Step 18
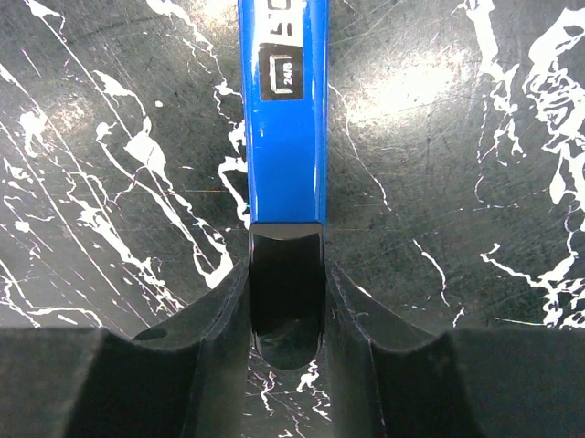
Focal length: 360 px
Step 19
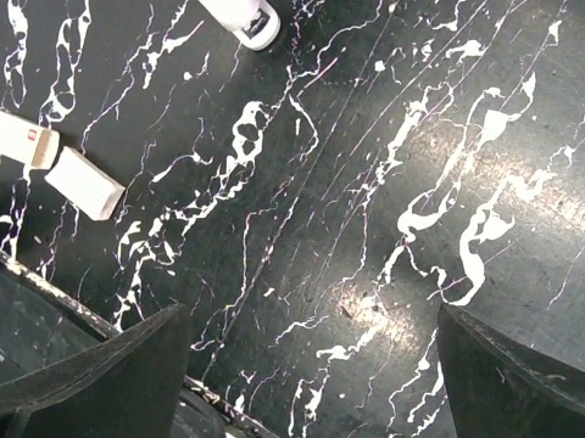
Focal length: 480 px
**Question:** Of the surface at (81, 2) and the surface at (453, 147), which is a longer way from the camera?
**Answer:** the surface at (81, 2)

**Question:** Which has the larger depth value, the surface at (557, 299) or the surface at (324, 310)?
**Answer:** the surface at (324, 310)

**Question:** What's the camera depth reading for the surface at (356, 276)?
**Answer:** about 31.4 cm

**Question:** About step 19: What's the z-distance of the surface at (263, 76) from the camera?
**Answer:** about 33.3 cm

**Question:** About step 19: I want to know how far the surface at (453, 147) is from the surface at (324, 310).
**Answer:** about 13.5 cm

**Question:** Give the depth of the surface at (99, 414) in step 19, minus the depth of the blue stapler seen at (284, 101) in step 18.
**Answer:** -2.2 cm

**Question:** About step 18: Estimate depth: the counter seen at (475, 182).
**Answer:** about 16.8 cm

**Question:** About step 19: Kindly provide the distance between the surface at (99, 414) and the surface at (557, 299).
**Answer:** about 27.1 cm

